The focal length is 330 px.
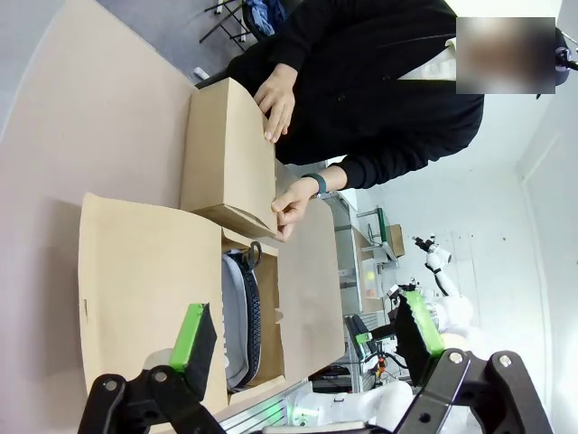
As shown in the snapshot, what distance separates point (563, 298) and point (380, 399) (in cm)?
239.8

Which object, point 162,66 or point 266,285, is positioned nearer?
point 162,66

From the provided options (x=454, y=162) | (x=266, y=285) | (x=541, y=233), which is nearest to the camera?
(x=266, y=285)

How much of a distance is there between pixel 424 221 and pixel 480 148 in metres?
0.971

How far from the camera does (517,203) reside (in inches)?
111.96

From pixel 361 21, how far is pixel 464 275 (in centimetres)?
289.2

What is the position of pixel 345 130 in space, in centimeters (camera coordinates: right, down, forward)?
(14.1, -22.6, 78.7)

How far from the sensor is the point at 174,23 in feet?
5.436

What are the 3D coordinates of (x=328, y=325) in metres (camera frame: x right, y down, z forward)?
(0.132, 0.343, 1.050)

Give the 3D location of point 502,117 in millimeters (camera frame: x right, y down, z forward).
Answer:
(1980, -968, 2476)

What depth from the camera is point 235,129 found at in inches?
20.11

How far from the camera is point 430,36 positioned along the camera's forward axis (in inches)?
23.11

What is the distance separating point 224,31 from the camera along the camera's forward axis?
216.3 cm

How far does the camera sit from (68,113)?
0.314m

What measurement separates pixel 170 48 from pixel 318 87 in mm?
1337

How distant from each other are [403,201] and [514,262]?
1.383 meters

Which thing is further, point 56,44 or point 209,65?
point 209,65

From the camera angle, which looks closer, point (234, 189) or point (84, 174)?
point (84, 174)

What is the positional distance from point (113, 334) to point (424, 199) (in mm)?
3505

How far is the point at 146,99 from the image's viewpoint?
447 mm

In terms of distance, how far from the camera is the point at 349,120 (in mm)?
759

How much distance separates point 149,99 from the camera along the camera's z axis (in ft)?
1.481

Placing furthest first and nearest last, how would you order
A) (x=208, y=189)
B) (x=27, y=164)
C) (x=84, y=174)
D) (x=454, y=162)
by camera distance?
(x=454, y=162) → (x=208, y=189) → (x=84, y=174) → (x=27, y=164)
